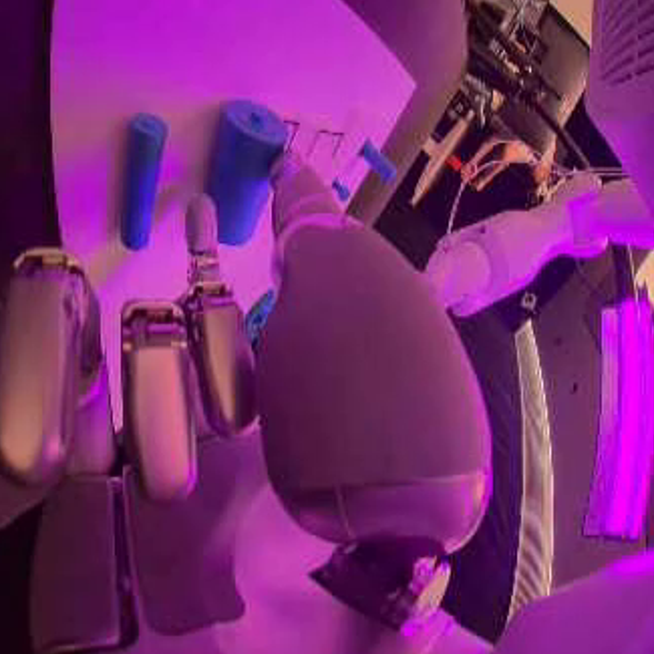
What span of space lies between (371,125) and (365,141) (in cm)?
1.8

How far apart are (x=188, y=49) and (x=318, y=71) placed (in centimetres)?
9.6

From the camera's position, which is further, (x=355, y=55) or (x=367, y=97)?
(x=367, y=97)

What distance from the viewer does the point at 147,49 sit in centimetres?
5.6

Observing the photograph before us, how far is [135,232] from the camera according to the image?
0.091 m

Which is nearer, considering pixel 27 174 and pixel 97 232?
pixel 27 174

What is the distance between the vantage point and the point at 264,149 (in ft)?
0.349

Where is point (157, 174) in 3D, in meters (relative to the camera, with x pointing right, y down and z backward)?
(-0.063, -0.046, -0.082)

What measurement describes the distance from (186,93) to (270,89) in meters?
0.053

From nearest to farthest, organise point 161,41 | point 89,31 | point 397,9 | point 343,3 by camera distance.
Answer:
point 89,31 < point 161,41 < point 343,3 < point 397,9

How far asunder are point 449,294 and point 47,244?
44.8 cm

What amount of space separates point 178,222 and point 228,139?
54 millimetres

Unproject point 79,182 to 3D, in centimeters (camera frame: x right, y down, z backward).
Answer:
(-9.2, -4.2, -6.6)

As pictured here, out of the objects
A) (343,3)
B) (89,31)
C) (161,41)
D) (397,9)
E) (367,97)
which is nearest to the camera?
(89,31)

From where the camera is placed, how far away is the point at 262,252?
261 mm

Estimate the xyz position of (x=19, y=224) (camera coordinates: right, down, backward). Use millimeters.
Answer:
(-113, -26, -53)

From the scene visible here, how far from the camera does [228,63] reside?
0.289 feet

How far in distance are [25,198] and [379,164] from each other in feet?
0.941

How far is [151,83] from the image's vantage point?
67 mm

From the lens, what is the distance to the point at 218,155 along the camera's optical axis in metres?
0.113

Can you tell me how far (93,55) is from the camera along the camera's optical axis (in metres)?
0.042

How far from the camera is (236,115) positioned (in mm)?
100
